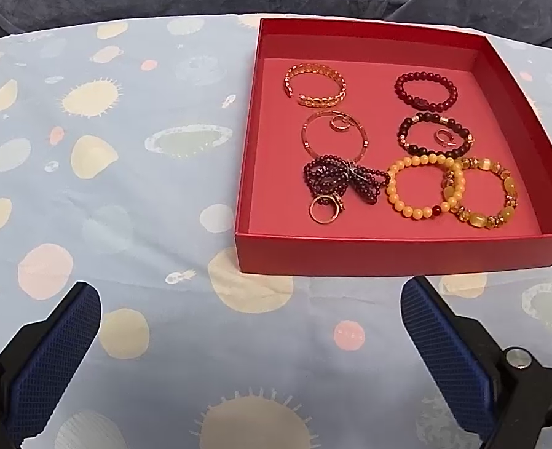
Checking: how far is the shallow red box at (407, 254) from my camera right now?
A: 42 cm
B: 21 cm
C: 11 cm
B

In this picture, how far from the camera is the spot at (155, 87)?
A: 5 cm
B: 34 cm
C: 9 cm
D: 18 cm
B

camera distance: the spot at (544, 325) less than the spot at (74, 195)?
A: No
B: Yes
B

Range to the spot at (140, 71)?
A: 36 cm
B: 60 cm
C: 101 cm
A

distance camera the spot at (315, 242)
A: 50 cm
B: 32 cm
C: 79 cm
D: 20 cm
D

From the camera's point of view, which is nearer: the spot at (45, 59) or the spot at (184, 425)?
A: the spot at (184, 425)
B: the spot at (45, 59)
A

